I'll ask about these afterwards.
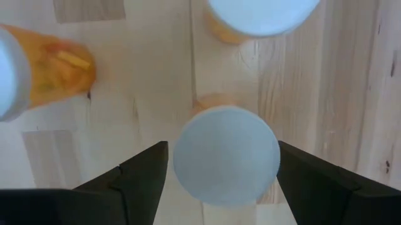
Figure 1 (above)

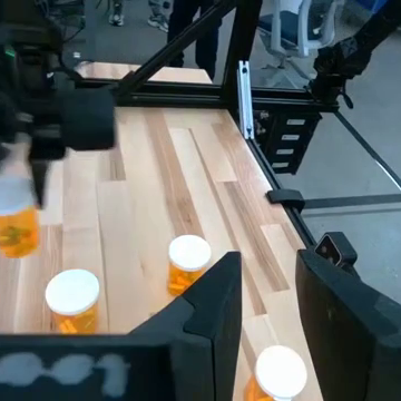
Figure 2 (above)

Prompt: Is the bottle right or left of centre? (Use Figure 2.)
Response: Right.

